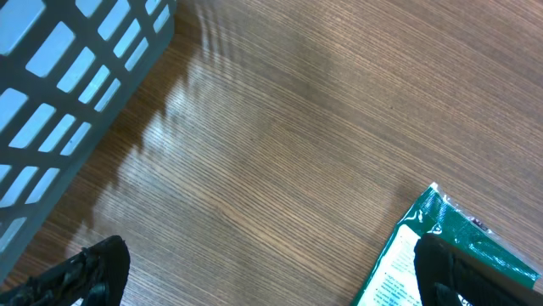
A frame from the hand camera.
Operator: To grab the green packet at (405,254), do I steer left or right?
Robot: Right
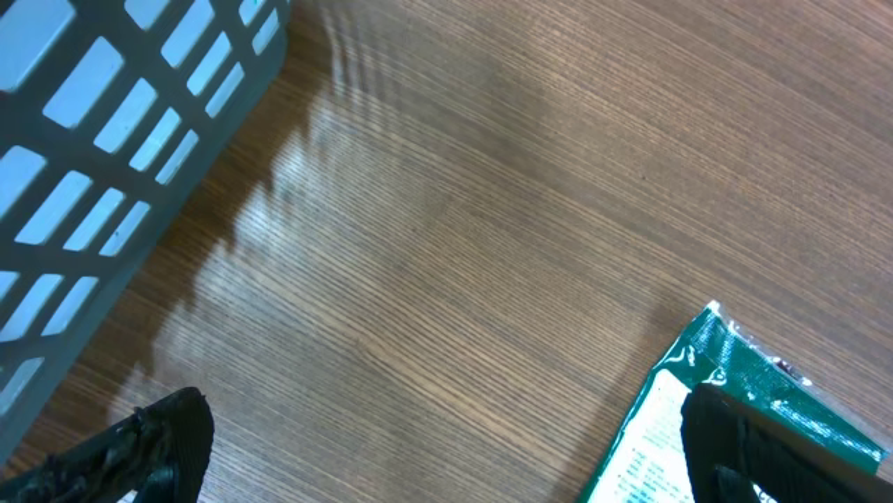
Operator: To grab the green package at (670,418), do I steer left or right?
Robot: Right
